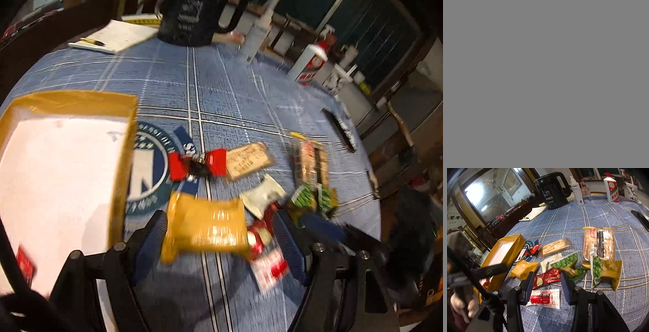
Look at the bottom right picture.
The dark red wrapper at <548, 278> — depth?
About 15.0 cm
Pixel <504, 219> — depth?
About 116.2 cm
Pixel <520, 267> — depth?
About 17.6 cm
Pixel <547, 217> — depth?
About 38.7 cm
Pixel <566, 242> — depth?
About 19.0 cm
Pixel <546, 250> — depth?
About 20.7 cm
